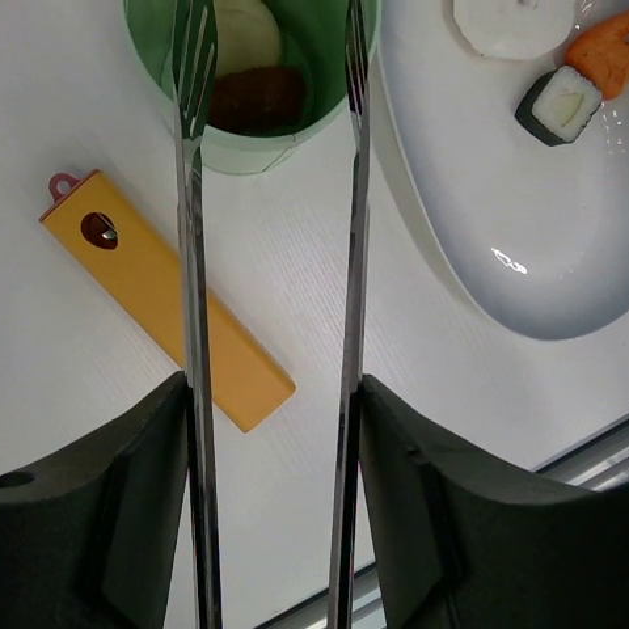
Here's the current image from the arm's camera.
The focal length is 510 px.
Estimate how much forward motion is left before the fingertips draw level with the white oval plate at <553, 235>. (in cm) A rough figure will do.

22cm

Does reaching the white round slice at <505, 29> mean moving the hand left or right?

right

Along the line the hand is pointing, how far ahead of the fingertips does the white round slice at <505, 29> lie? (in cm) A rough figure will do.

29cm

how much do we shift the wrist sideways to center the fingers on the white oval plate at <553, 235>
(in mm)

206mm to the right

